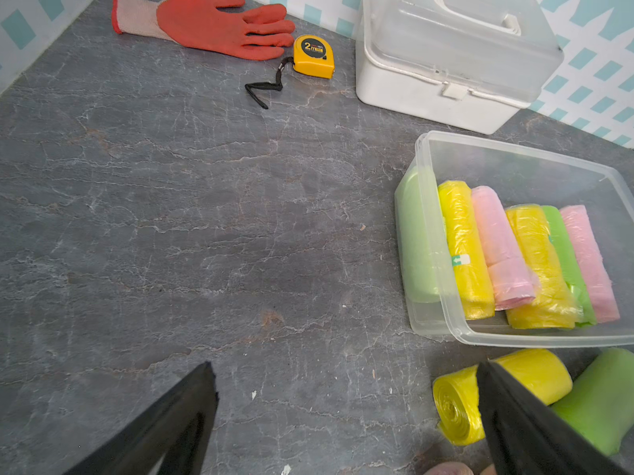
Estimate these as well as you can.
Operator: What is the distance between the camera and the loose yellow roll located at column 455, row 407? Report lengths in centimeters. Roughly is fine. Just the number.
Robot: 22
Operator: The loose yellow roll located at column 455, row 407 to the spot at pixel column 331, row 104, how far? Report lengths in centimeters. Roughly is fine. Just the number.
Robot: 37
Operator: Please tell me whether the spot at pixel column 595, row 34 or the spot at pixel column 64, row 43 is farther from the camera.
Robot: spot at pixel column 595, row 34
